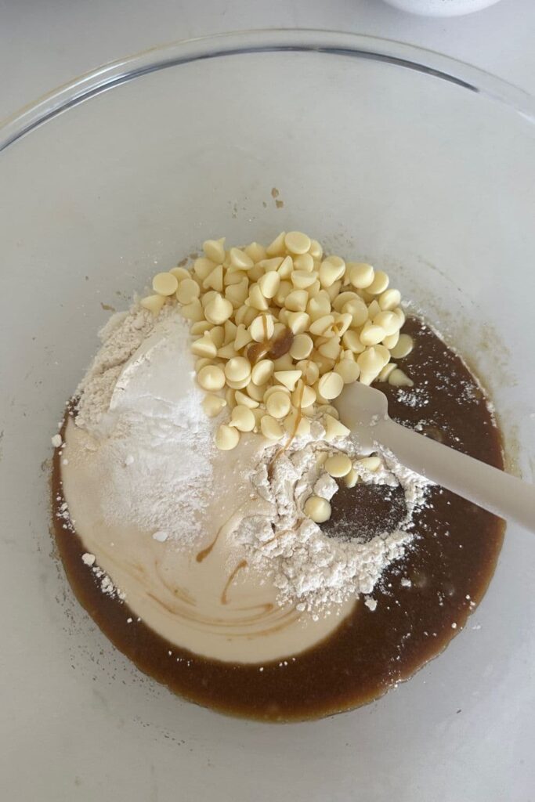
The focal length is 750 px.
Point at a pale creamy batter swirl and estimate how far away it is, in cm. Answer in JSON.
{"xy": [175, 566], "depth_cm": 28.4}
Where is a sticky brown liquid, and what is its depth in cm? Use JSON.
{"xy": [399, 608], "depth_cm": 29.6}
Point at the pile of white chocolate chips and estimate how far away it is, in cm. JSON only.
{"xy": [286, 337], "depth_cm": 29.3}
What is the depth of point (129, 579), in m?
0.289
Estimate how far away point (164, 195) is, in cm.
33.3
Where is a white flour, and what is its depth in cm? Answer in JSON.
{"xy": [181, 460], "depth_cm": 27.9}
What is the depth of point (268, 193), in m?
0.340
